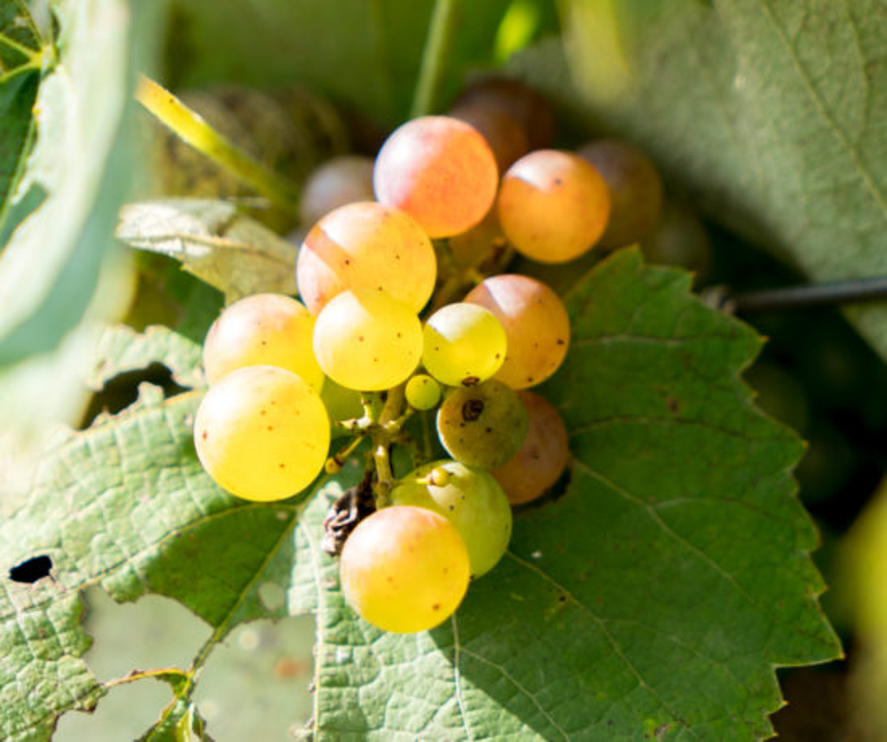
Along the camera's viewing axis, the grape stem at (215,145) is 0.167 m out.
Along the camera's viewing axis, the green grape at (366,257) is 0.142 m out.
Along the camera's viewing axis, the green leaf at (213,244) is 0.163 m out.
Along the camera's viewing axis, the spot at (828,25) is 0.161 m out.
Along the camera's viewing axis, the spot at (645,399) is 0.167 m out.
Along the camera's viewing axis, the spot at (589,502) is 0.161 m out.
